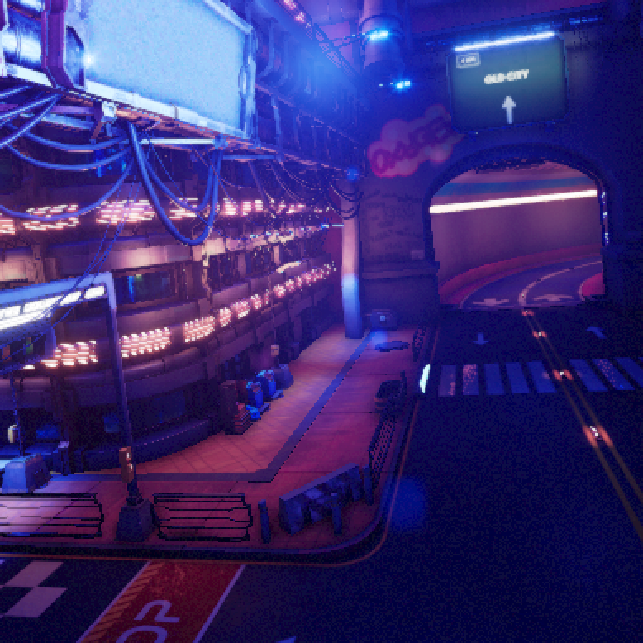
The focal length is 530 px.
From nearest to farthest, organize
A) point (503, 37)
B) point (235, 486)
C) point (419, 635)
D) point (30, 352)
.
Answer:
point (419, 635), point (30, 352), point (235, 486), point (503, 37)

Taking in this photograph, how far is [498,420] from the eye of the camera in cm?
2041

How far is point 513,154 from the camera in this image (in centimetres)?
3608

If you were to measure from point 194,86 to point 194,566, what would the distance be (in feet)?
38.4

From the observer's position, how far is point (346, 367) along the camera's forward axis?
29.1m

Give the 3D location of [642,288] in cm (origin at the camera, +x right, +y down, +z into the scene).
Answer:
(2112, -226, 3316)

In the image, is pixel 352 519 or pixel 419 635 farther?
pixel 352 519

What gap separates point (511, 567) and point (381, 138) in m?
29.8

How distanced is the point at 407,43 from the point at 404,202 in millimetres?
10636

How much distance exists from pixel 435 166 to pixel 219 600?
2981 centimetres

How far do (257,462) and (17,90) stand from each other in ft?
45.7

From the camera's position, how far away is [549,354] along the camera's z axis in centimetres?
2752

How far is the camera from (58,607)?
1386cm

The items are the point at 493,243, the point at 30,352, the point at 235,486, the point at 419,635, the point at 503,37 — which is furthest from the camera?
the point at 493,243

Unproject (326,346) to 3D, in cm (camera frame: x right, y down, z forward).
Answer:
(46, 133, 3448)

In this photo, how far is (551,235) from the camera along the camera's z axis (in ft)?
214

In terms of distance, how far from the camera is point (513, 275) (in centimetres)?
5702

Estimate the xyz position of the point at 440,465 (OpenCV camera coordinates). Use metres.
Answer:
(3.93, 4.50, 17.71)

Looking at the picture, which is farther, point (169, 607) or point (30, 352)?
point (169, 607)

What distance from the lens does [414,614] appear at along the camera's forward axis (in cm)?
1180

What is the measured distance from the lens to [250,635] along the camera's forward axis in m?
12.0

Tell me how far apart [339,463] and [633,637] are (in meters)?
9.64

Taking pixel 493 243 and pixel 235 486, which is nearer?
pixel 235 486
